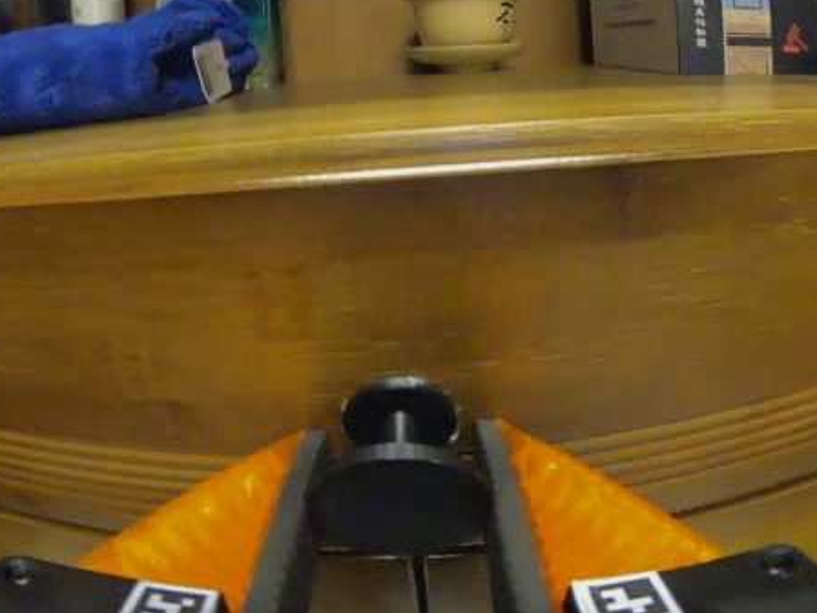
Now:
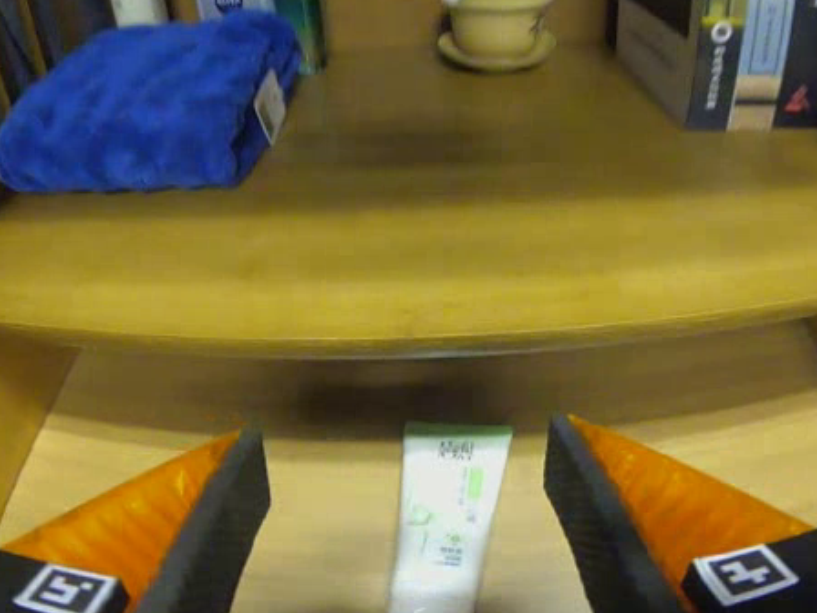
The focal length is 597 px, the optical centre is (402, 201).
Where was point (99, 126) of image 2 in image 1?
[22, 54]
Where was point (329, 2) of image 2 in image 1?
[293, 24]
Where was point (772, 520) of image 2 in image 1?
on the gripper
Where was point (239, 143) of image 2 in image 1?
[164, 66]
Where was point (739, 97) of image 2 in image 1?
[730, 35]
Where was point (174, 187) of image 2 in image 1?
[86, 112]
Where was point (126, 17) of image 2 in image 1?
[82, 19]
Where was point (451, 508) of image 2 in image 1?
hidden
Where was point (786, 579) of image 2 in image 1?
on the gripper
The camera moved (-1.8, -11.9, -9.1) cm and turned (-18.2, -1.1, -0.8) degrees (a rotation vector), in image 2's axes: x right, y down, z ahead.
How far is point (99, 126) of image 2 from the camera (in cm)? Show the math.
Same point in image 1: (22, 54)
Lens distortion: too large to triangulate
Depth: about 31.3 cm
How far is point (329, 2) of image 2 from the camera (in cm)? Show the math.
Same point in image 1: (293, 24)
Lens distortion: too large to triangulate
Depth: about 51.2 cm
